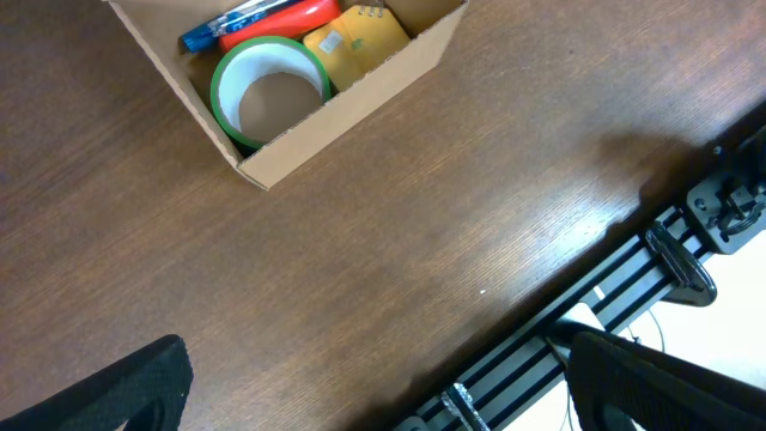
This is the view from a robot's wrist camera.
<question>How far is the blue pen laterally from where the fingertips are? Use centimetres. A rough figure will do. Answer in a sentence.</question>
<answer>With respect to the gripper tips, the lateral displacement of the blue pen is 15 centimeters to the left.</answer>
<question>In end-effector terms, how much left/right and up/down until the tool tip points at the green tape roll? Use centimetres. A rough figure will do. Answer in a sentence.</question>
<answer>Aligning the claw with the green tape roll in the end effector's frame takes 10 centimeters to the left and 5 centimeters up.</answer>
